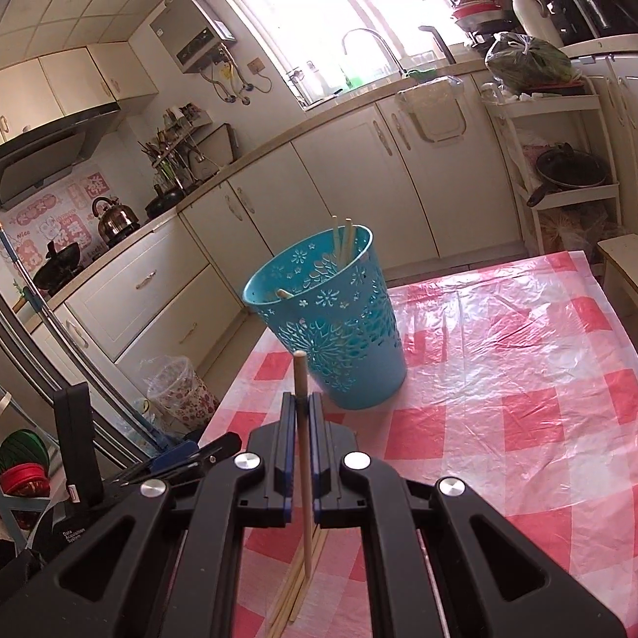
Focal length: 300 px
- Of the two, the white rack located at (505, 114) and the basket located at (339, 317), which is closest to the camera?
- the basket
- Is the basket located at (339, 317)'s width under 0.08 metres? True or false?
- false
- Tell me the actual length of the basket located at (339, 317). I need it in m.
- 0.19 metres
- Distance of the basket located at (339, 317) relative to the white rack located at (505, 114) (m)?
- 0.80 metres
